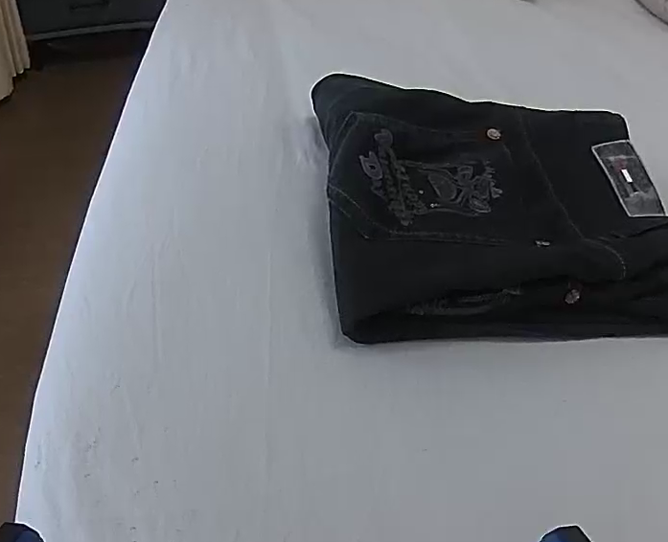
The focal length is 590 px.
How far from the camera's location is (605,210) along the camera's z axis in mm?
395

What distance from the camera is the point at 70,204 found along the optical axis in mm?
1246

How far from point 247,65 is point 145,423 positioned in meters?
0.38

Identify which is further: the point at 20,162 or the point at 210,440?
the point at 20,162

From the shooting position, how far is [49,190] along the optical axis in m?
1.29

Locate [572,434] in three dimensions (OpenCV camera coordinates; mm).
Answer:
(121, 77, 277)

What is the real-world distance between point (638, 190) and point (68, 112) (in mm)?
1527

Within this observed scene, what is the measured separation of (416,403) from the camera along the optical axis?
0.28m

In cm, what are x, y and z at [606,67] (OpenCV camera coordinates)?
(33.4, -26.4, 66.5)

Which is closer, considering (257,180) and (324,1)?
(257,180)

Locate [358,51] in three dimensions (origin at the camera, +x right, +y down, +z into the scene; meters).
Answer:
(0.027, -0.222, 0.578)

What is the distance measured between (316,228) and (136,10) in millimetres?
1573

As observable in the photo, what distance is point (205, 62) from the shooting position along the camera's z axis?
21.03 inches

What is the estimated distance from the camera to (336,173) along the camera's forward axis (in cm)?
36.7

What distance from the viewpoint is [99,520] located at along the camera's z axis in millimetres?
218

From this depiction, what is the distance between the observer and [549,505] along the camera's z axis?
0.25 metres

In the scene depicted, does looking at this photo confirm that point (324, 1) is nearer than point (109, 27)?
Yes

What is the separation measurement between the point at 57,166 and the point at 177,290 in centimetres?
122.5

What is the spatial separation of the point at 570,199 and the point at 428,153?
0.10m

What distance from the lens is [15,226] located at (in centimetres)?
119.1

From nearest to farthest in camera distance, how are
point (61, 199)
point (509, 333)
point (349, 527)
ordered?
point (349, 527) < point (509, 333) < point (61, 199)

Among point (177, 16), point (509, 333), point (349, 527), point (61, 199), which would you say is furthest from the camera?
point (61, 199)

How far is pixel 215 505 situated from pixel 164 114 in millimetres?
331
